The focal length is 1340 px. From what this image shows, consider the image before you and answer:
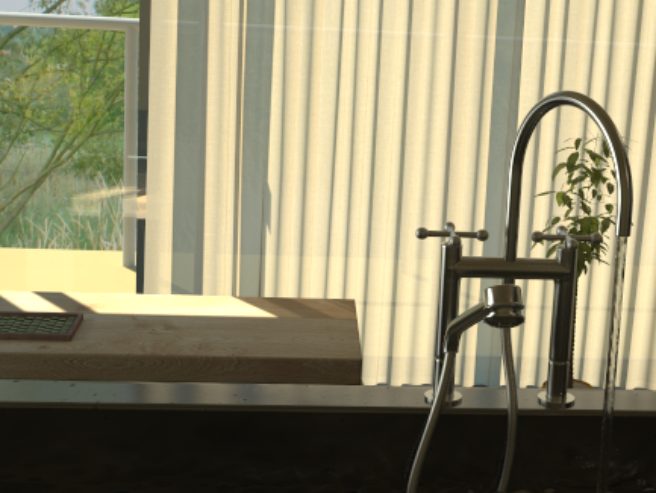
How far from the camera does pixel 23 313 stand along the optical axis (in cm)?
342

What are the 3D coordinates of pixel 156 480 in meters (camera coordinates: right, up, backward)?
(-0.23, -0.32, -1.89)

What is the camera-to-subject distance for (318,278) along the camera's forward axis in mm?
4097

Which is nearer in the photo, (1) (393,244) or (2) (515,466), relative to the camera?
(2) (515,466)

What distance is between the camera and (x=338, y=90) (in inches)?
155

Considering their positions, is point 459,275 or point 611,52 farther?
point 611,52

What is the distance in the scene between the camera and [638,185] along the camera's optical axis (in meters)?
4.04

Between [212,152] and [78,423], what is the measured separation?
2181mm

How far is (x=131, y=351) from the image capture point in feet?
10.5

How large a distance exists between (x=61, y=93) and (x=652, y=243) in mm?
1859

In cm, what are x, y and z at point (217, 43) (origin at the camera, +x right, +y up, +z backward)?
(-32, 59, -391)

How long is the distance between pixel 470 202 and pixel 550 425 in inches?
86.4

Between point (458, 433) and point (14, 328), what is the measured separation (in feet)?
5.62

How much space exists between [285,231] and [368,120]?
41 centimetres

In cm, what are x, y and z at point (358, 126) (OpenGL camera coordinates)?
(9, 35, -396)

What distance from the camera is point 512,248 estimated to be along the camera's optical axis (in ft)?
6.09

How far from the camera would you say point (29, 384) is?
6.34 ft

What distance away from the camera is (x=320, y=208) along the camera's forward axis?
4.05 metres

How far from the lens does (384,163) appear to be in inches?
157

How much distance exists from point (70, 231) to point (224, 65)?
0.76 metres
